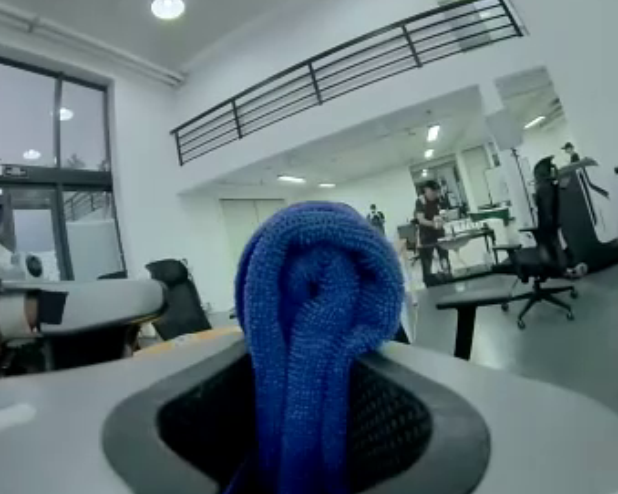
(1) What distance is pixel [157, 237] from the camera at?
[1] 2.3m
[2] 1.2m
[3] 4.4m
[4] 8.4m
Solution: [3]
(2) So how far is pixel [130, 192] from pixel [113, 219]?
[1] 0.3m
[2] 0.5m
[3] 0.1m
[4] 0.2m
Solution: [2]
(3) Which is nearer in depth, pixel [183, 106] or pixel [130, 192]?
[1] pixel [130, 192]
[2] pixel [183, 106]
Solution: [1]
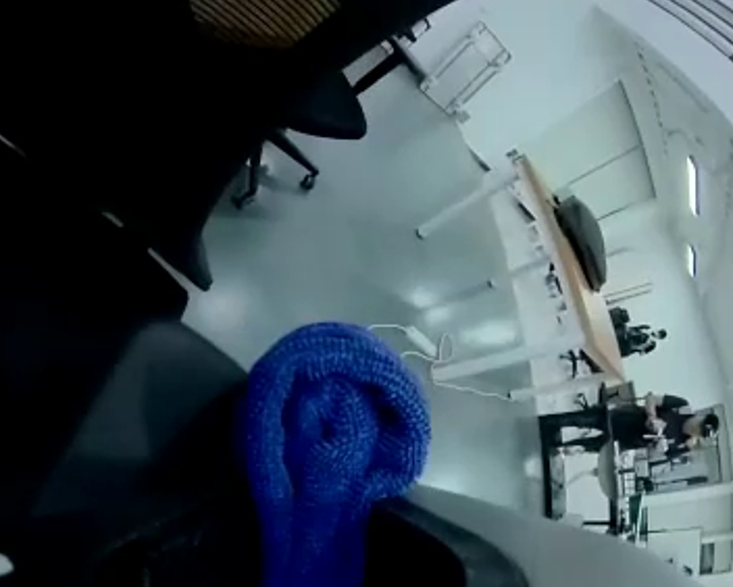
(4) What distance is pixel [513, 338] from the camera at?
[1] 1.4m
[2] 0.8m
[3] 0.4m
[4] 2.6m
Solution: [4]
(5) So how far is pixel [571, 123] from pixel [513, 338]?
[1] 1.7m
[2] 3.8m
Solution: [2]
(6) Which is nearer in depth, pixel [488, 217] or pixel [571, 123]?
[1] pixel [571, 123]
[2] pixel [488, 217]
Solution: [2]
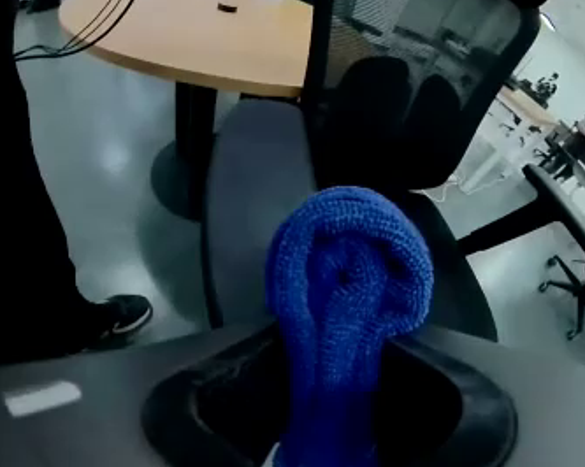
(7) What distance is pixel [215, 48] from the camera at?
[1] 0.8m
[2] 0.2m
[3] 0.1m
[4] 0.4m
Solution: [4]
(8) So how far is pixel [559, 299] from pixel [483, 264]?
[1] 1.9m
[2] 0.5m
[3] 1.2m
[4] 0.8m
Solution: [4]
(9) Which is nearer in depth, pixel [578, 218] or pixel [559, 299]?
[1] pixel [559, 299]
[2] pixel [578, 218]
Solution: [2]
